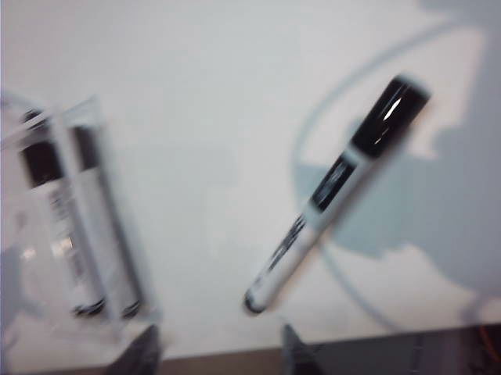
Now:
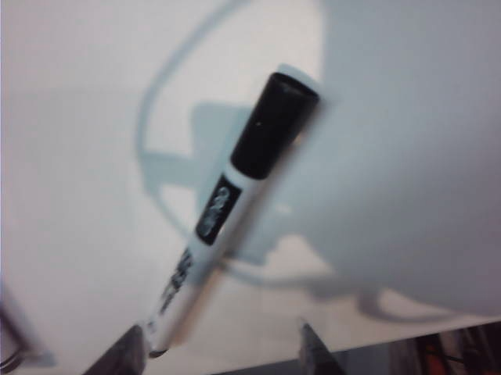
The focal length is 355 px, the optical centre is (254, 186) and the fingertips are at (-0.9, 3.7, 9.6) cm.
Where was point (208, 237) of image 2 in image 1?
[322, 204]
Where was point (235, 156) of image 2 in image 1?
[356, 136]
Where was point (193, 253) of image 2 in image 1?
[307, 217]
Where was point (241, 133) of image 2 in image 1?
[364, 120]
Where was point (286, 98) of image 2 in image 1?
[405, 93]
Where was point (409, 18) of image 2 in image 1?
out of view
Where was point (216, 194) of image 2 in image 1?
[334, 169]
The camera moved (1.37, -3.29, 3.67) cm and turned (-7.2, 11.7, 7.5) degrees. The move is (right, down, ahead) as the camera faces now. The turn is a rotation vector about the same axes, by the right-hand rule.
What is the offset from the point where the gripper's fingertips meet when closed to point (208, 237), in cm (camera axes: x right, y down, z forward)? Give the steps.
In image 1: (322, 204)
Lens distortion: small
With the camera's turn undone = (322, 204) rotated by (7.2, -11.7, -7.5) degrees = (248, 155)
Shift in y = 155 - 237 = -82 px
Pixels from centre = 155 - 186 = -31 px
Depth = (focal length * move down - pixels from centre * move ahead) / shift = (355 * (-3.29) - (-31) * 3.67) / (-82) = (-1167.95 - (-113.77)) / (-82) = -1054.18 / (-82) = 12.9 cm
Right of the camera = (x - centre x) * depth / focal length = (208 - 254) * 12.9 / 355 = -1.7 cm
Down from the camera = (y - centre y) * depth / focal length = (237 - 186) * 12.9 / 355 = 1.9 cm
From the fingertips = (right, down, depth) - fingertips = (-1.7, 1.9, 12.9) - (-0.9, 3.7, 9.6) = (-0.8, -1.8, 3.3) cm
Between the fingers? no
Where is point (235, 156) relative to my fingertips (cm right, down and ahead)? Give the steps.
In image 1: (356, 136)
Lens distortion: small
With the camera's turn undone = (356, 136) rotated by (7.2, -11.7, -7.5) degrees = (273, 84)
Shift in y = 84 - 156 = -72 px
Pixels from centre = 84 - 186 = -102 px
Depth = (focal length * move down - pixels from centre * move ahead) / shift = (355 * (-3.29) - (-102) * 3.67) / (-72) = (-1167.95 - (-374.34)) / (-72) = -793.61 / (-72) = 11.0 cm
Right of the camera = (x - centre x) * depth / focal length = (235 - 254) * 11.0 / 355 = -0.6 cm
Down from the camera = (y - centre y) * depth / focal length = (156 - 186) * 11.0 / 355 = -0.9 cm
From the fingertips = (right, down, depth) - fingertips = (-0.6, -0.9, 11.0) - (-0.9, 3.7, 9.6) = (0.3, -4.6, 1.4) cm
Between the fingers? no
